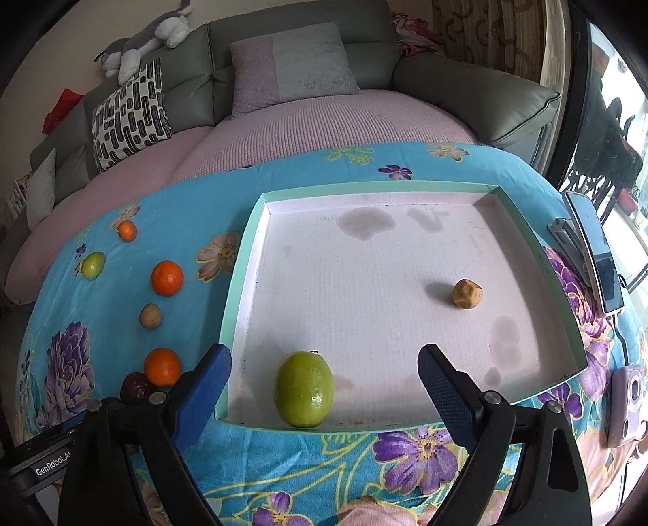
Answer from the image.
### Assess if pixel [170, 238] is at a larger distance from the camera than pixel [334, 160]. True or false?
False.

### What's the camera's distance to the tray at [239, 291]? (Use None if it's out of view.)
Its depth is about 0.201m.

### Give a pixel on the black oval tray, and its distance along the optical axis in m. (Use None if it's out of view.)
None

